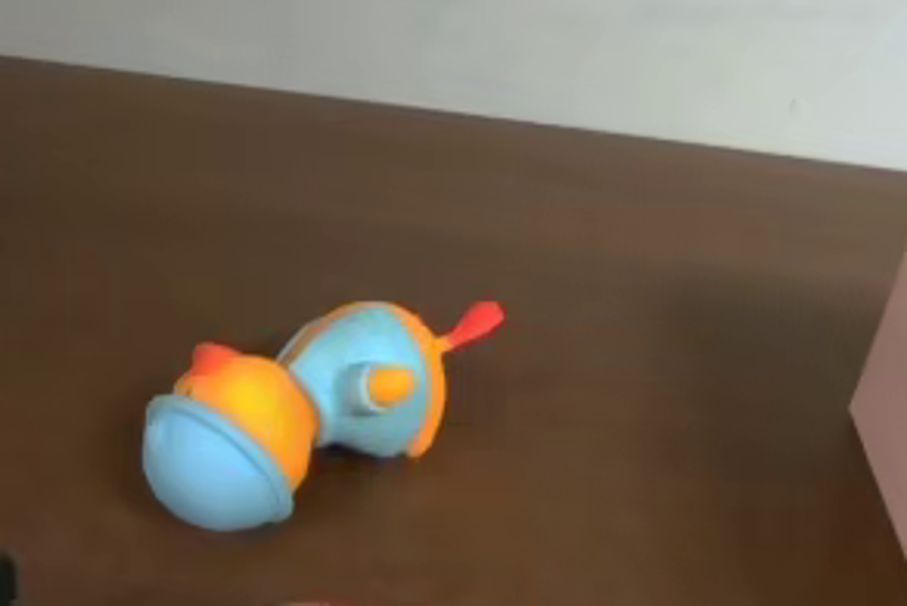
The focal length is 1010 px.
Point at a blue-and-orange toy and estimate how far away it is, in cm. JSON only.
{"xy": [349, 393], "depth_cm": 32.9}
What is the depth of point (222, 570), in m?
0.307
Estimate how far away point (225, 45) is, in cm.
62.3
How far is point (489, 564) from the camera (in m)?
0.322
